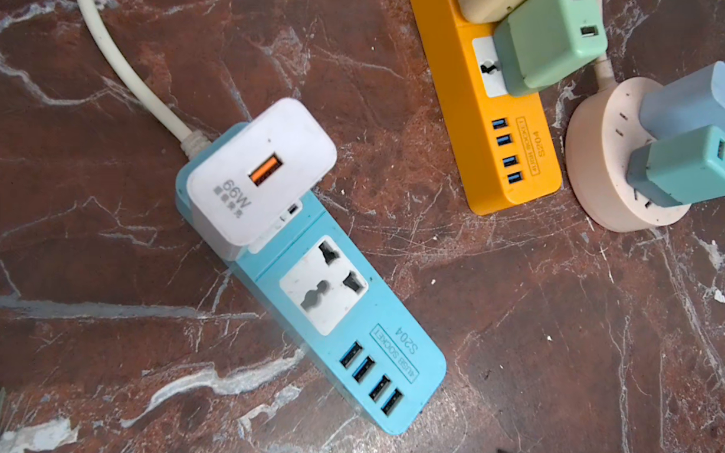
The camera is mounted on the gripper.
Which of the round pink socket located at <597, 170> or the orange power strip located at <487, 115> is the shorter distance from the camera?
The orange power strip.

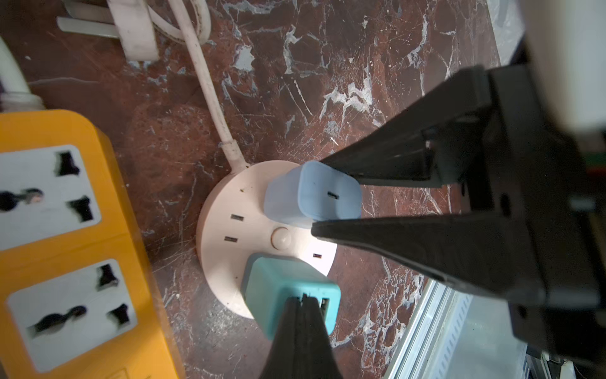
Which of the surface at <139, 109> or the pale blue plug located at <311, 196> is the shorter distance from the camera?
The pale blue plug located at <311, 196>.

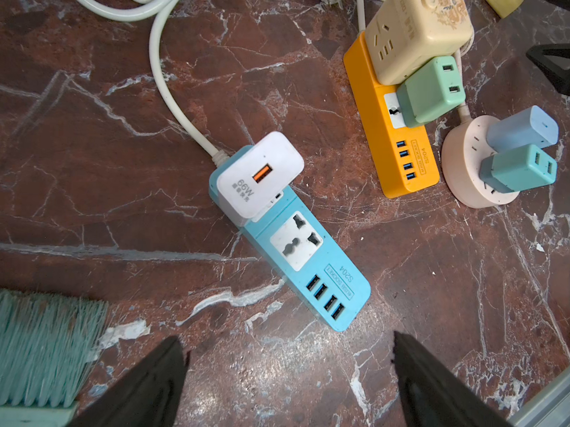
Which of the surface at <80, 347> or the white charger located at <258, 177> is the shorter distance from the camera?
The white charger located at <258, 177>.

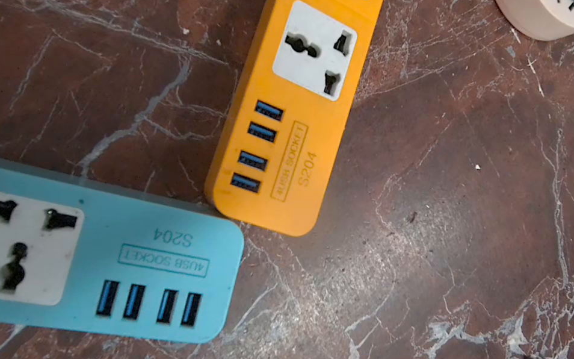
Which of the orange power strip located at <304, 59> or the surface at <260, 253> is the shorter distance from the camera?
The orange power strip located at <304, 59>.

